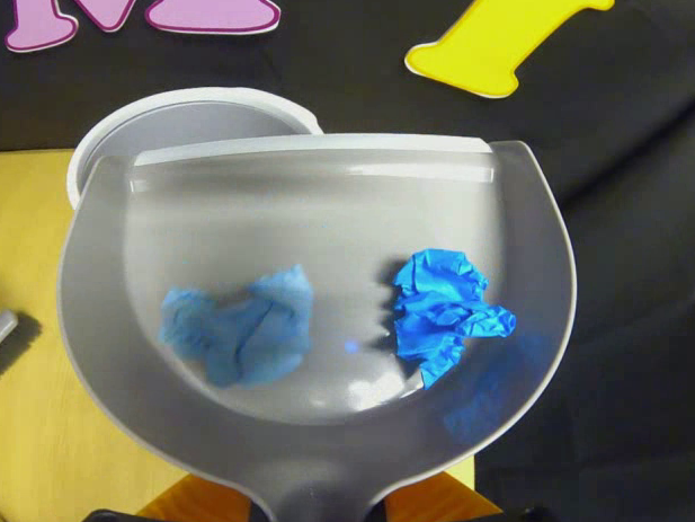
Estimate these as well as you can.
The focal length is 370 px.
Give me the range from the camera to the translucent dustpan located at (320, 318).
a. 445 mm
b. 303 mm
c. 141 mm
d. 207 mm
c
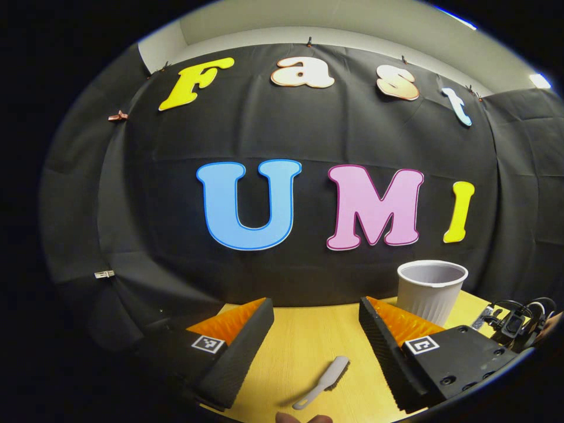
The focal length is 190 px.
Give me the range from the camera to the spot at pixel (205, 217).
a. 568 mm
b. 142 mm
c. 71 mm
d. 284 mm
a
